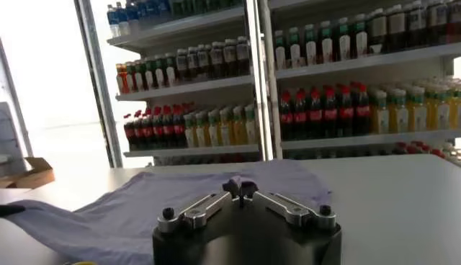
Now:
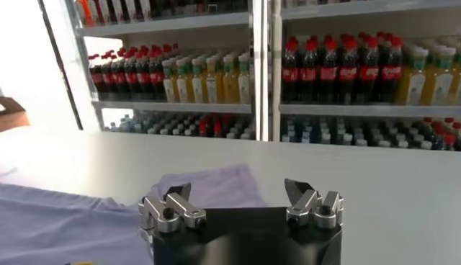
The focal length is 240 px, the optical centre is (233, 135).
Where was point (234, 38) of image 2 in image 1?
[238, 95]
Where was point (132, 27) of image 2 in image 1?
[160, 91]
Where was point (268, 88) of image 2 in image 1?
[270, 131]
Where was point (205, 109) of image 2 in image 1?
[220, 151]
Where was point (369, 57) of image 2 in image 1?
[345, 101]
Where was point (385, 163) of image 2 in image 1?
[351, 165]
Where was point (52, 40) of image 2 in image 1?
[99, 105]
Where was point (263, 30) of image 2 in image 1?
[262, 87]
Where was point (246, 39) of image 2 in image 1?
[249, 95]
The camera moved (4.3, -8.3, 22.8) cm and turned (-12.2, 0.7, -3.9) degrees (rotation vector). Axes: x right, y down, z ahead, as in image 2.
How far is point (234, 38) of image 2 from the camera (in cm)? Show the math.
In image 1: (238, 95)
Lens distortion: small
Without the rotation = (238, 95) rotated by (12.2, -0.7, 3.9) degrees = (240, 40)
Disparity in x = 240 - 234 = 6 px, too small to triangulate
Depth by eye: about 130.3 cm
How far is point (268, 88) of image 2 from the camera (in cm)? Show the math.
In image 1: (270, 131)
Lens distortion: small
Without the rotation = (270, 131) rotated by (12.2, -0.7, 3.9) degrees = (270, 82)
Disparity in y = 82 - 88 = -6 px, too small to triangulate
Depth by eye: about 92.1 cm
